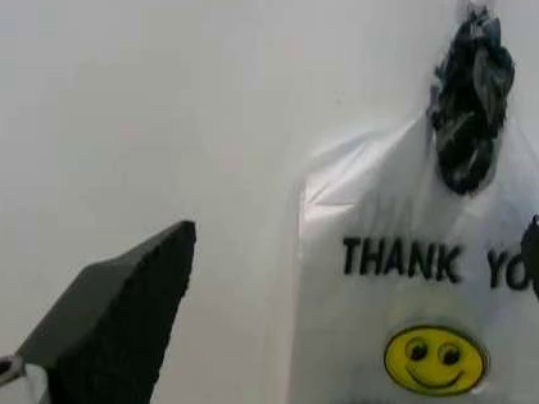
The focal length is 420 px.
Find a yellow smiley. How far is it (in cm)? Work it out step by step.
Position in the image: (431, 361)
Edge pixels: (385, 361), (485, 361)
Apparent size = 485 - 385 = 100 px
Real size ≈ 10.9 cm
Distance = focal length · real size / apparent size = 420 · 10.9 / 100 = 45.8 cm
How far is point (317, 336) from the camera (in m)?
0.423
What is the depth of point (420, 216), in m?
0.428
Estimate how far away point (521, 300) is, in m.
0.443
